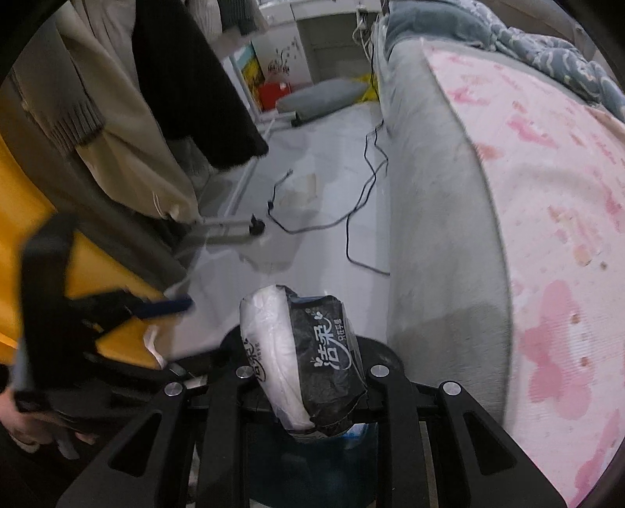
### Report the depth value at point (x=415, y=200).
0.241 meters.

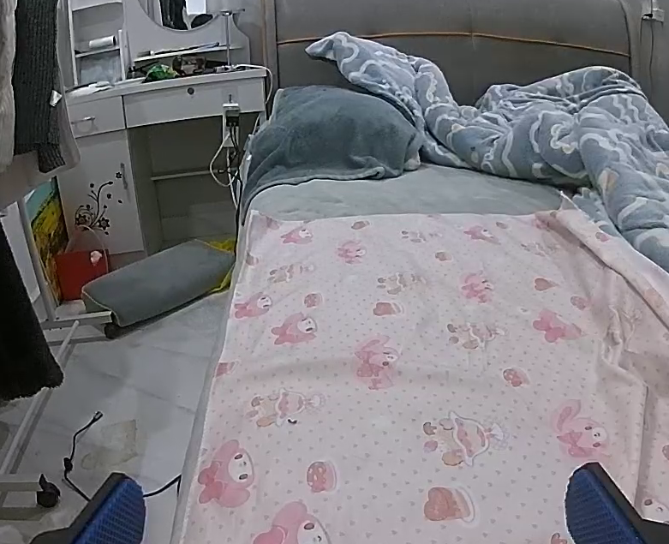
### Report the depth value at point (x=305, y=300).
0.596 meters.

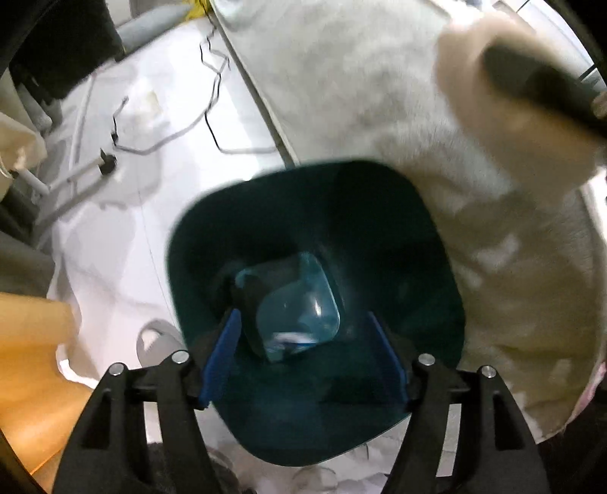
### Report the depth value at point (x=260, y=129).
0.503 meters.

